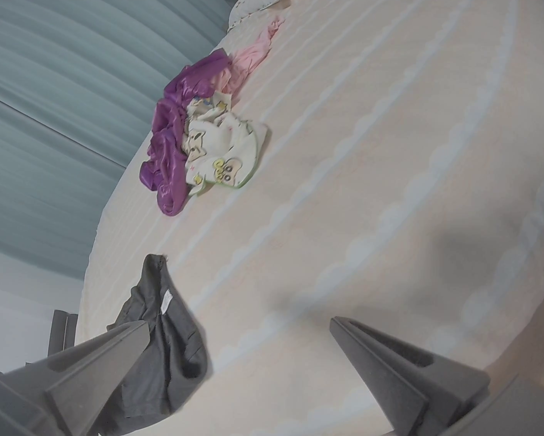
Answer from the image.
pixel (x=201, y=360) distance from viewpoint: 0.159 m
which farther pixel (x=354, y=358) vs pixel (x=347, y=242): Pixel (x=347, y=242)
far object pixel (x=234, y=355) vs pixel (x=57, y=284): Pixel (x=57, y=284)
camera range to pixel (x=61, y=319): 1.197 m
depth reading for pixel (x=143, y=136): 1.282 m
